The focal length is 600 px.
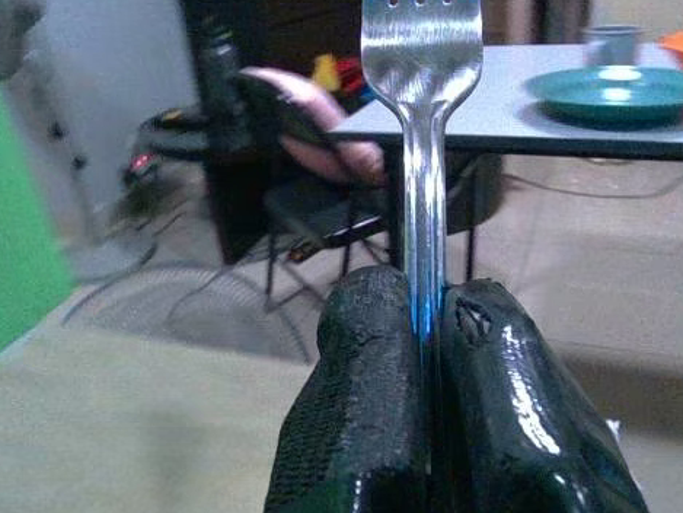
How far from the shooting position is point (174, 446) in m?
0.336

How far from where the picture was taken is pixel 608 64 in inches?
31.90

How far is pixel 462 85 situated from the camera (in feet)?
0.368

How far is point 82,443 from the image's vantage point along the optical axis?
34.7cm

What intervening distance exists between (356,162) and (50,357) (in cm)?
76.8

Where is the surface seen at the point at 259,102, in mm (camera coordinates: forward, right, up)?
(1160, -156, 296)

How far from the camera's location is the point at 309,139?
43.47 inches

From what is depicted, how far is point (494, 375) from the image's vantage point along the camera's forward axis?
66 mm

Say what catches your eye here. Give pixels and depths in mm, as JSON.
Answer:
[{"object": "fork", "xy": [420, 40], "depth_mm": 116}]

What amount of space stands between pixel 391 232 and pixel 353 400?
78.9cm

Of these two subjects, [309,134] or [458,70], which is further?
[309,134]

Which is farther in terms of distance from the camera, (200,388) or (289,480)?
(200,388)

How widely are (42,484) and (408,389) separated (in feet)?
1.064

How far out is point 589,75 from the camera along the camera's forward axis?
78.5 cm

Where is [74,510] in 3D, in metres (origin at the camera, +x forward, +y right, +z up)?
(0.306, -0.134, -0.128)

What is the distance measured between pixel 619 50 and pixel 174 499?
0.797 m

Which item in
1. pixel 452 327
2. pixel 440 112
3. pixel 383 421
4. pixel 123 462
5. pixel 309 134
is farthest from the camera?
pixel 309 134

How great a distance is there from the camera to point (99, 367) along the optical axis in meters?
0.405
